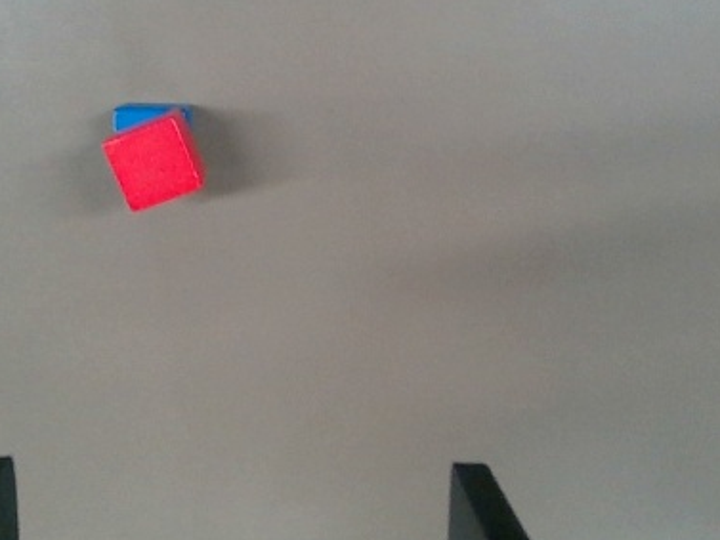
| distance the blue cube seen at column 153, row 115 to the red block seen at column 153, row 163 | 2.3 inches. |
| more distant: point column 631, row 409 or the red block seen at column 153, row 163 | Point column 631, row 409. |
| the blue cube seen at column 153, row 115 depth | 19.1 inches. |
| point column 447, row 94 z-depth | 21.8 inches. |
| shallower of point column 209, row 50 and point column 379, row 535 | Point column 209, row 50. |
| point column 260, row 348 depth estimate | 23.4 inches. |
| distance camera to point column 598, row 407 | 25.5 inches. |
